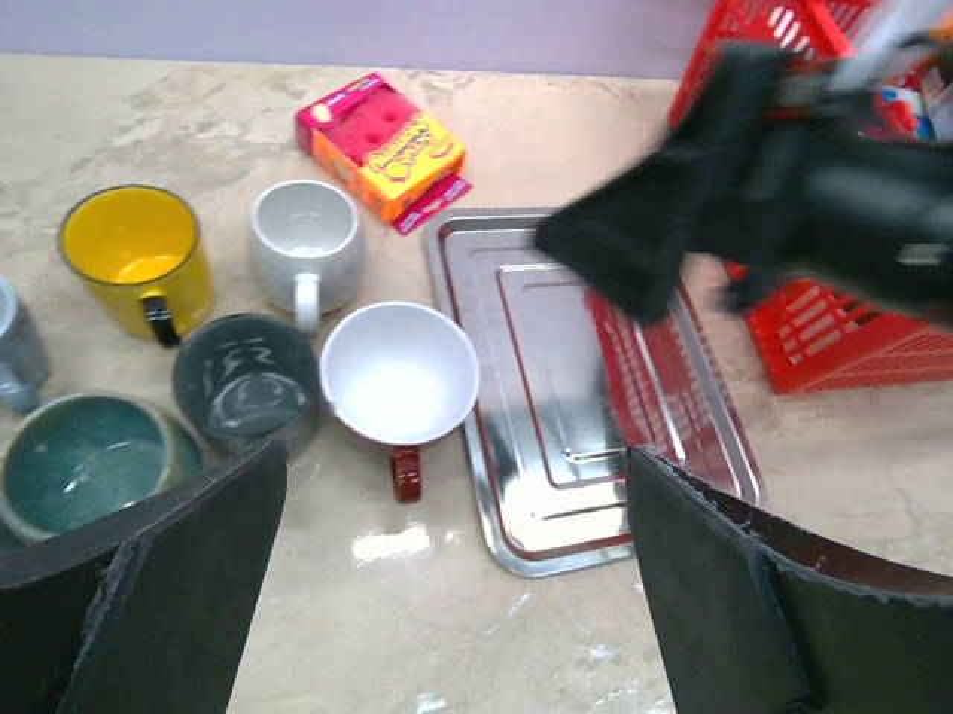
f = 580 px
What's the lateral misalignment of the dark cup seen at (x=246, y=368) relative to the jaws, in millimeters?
Left 167 mm
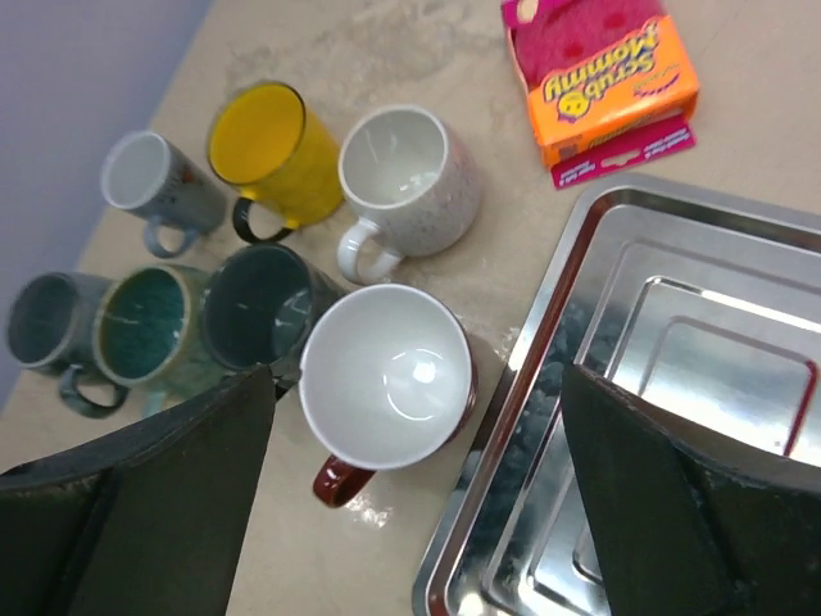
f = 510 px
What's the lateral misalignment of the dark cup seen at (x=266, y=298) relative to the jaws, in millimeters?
Left 118 mm
